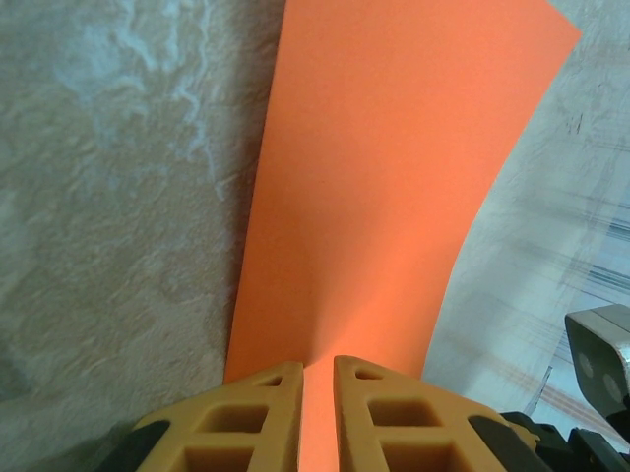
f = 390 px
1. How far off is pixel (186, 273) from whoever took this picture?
~6.2 cm
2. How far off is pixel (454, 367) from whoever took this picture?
~19.6 cm
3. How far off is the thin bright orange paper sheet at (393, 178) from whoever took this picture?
~10.4 cm
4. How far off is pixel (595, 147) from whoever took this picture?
~25.5 cm
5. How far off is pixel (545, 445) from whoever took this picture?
~17.4 cm
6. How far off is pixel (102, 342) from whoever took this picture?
~5.5 cm
